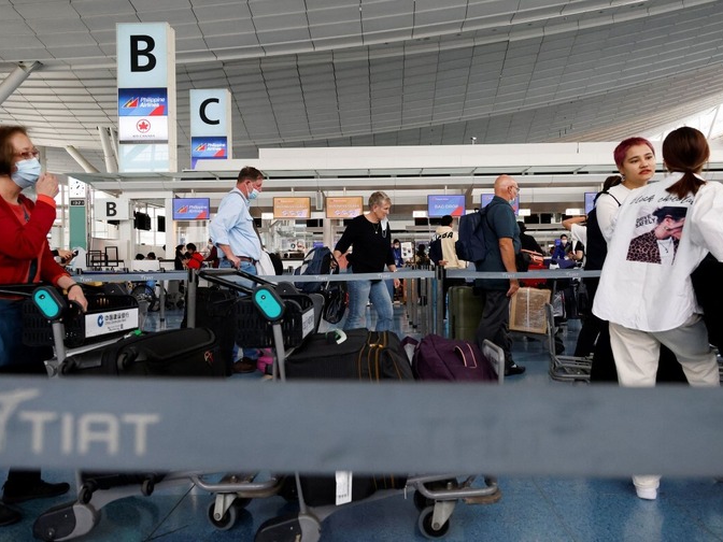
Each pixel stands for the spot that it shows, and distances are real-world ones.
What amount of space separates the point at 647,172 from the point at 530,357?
3328 mm

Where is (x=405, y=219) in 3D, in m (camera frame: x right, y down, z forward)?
(2.18, -2.54, 28.00)

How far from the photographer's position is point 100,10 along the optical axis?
16461 millimetres

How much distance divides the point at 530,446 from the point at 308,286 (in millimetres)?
5284

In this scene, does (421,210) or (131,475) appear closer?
(131,475)

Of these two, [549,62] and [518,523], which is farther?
[549,62]

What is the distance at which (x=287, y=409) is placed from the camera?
714mm

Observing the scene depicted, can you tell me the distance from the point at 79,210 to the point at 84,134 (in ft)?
46.6

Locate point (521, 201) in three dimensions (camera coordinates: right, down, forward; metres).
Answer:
(4.83, -2.09, 16.88)

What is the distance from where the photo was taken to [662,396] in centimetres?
68

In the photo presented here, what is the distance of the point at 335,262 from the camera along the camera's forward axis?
5669 millimetres

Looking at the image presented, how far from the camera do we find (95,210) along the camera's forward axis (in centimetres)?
1654

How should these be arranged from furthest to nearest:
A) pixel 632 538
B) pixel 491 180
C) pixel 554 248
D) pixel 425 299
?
1. pixel 491 180
2. pixel 554 248
3. pixel 425 299
4. pixel 632 538

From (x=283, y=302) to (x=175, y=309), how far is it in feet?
36.7

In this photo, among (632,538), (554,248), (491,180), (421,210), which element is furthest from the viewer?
(421,210)

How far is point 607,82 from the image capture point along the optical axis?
1149 inches

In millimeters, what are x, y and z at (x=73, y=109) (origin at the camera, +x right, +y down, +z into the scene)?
(-13851, -7801, 27528)

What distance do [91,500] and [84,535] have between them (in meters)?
0.14

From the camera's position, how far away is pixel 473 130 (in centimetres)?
3747

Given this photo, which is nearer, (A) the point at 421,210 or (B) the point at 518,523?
(B) the point at 518,523

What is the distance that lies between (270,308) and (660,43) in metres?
28.2

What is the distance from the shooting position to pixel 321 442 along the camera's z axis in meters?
0.70

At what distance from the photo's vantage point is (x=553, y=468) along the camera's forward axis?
680 mm
